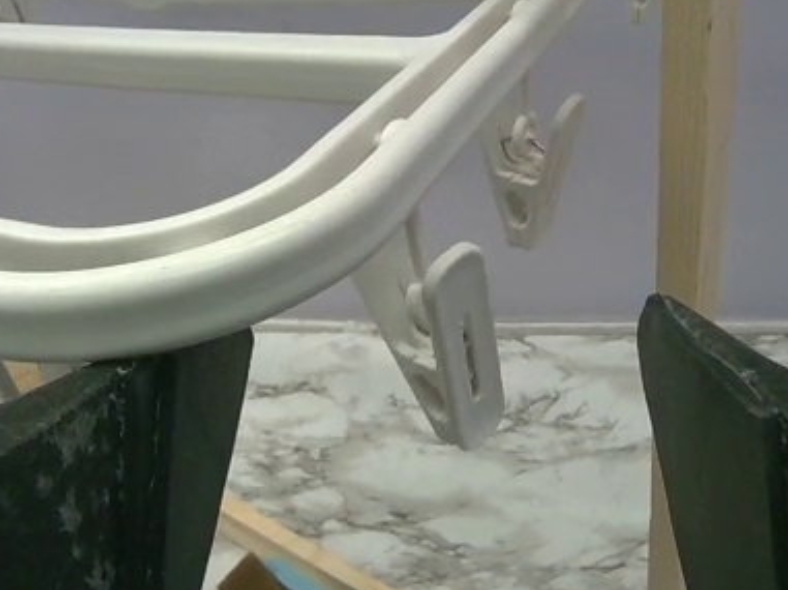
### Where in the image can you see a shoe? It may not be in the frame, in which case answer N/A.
N/A

### At which pixel can you see a dangling clip, and how far away, in m? It may not be in the frame, in which case answer N/A.
[464, 332], 0.16m

